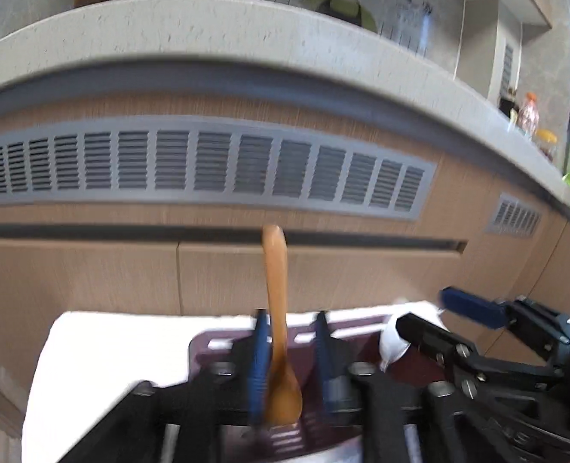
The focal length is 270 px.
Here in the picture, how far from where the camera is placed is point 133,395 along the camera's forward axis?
0.058 metres

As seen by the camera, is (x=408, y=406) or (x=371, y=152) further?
(x=371, y=152)

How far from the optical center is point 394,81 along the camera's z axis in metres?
0.202

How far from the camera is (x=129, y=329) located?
256 mm

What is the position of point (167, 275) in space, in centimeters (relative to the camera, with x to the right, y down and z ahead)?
(-13.3, 4.8, 27.4)

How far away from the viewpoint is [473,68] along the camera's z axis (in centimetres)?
67.7

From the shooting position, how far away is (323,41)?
0.174 metres

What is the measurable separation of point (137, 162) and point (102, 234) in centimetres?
9.9

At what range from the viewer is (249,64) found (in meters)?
0.182

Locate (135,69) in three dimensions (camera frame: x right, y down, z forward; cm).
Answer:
(-12.7, -14.0, 16.8)

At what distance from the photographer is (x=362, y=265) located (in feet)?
1.107

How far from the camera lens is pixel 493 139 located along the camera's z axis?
25.7 centimetres

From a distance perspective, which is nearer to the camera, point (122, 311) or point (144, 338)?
point (144, 338)

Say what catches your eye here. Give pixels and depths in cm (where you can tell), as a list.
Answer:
- white cloth [116, 344]: 23.2 cm
- wooden spoon [276, 301]
- maroon caddy [201, 346]: 15.3 cm

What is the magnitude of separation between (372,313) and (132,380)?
1.085ft

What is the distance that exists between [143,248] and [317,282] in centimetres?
21.3

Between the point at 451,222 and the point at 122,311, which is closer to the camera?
the point at 122,311

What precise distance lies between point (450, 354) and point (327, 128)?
0.213 metres
